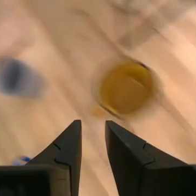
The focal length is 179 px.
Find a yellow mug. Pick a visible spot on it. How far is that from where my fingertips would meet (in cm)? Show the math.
Where the fingertips would meet: at (98, 128), depth ~ 10.9 cm
Yellow mug: at (125, 87), depth ~ 41.8 cm
Ahead = object depth - fingertip depth = 41.8 - 10.9 = 30.9 cm
Right of the fingertips ~ 9.3 cm
Down from the fingertips ~ -4.3 cm
Total distance = sqrt(ahead**2 + right**2 + down**2) = sqrt(30.9**2 + 9.3**2 + (-4.3)**2) = 32.6 cm
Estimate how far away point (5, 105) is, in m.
0.486
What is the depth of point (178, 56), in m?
0.401
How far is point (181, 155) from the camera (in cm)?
37.2
